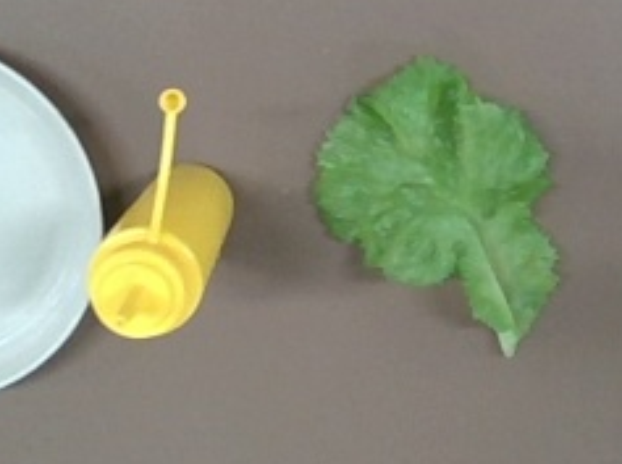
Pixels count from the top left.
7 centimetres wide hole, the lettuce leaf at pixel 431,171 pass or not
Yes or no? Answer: no
